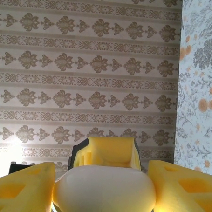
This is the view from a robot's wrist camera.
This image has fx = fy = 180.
from the fingertips, is the case @ [105, 190] under 50 millimetres away

Yes.

